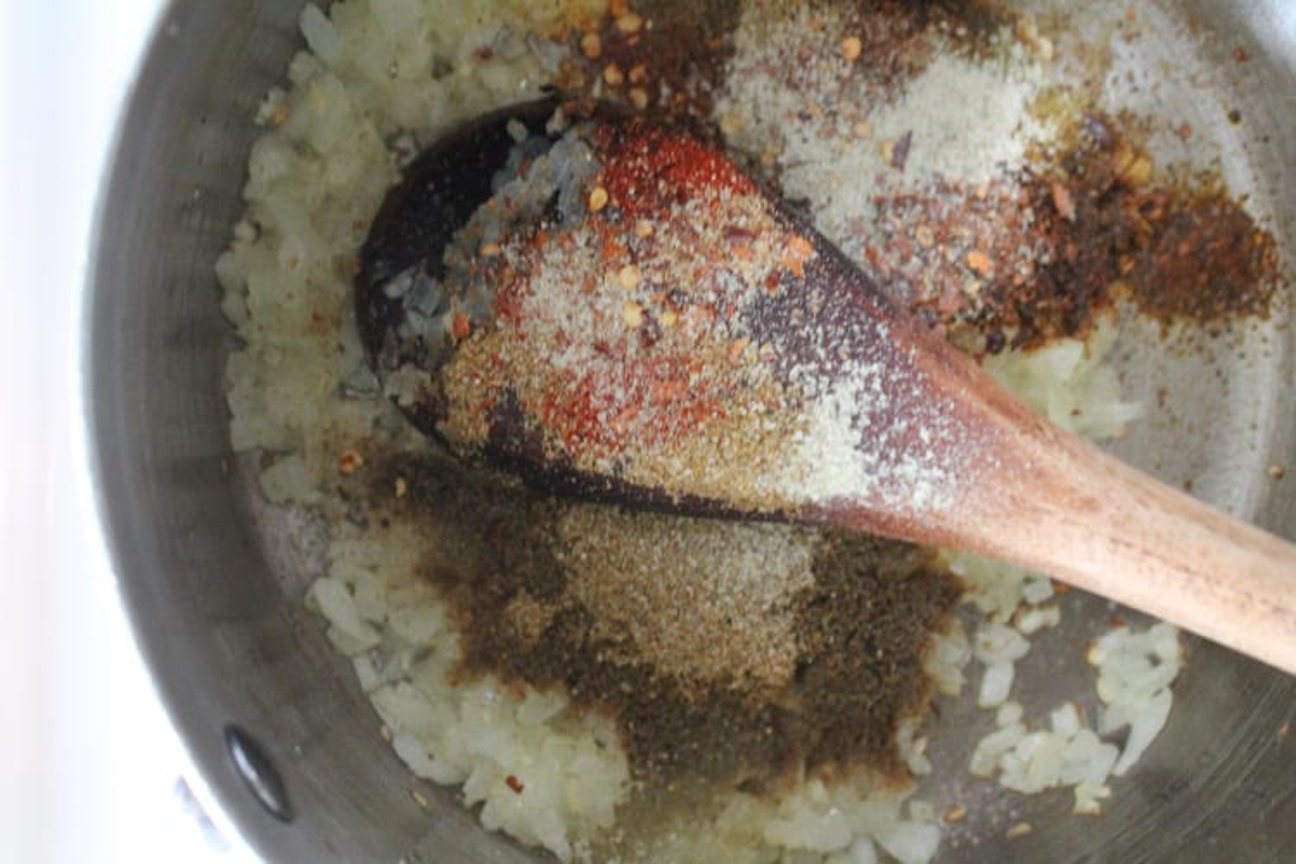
Is the gap between the camera and the rivet on pan smaller than 100 millimeters? -> Nope
Range to the spot at (645, 420)? [millimeters] -> 221 millimeters
I'd like to know the distance between the spot at (173, 349) and the rivet on pan located at (258, 773). [millimeters] -> 51 millimeters
The spot at (783, 614) — depth? [millimeters] -> 243 millimeters
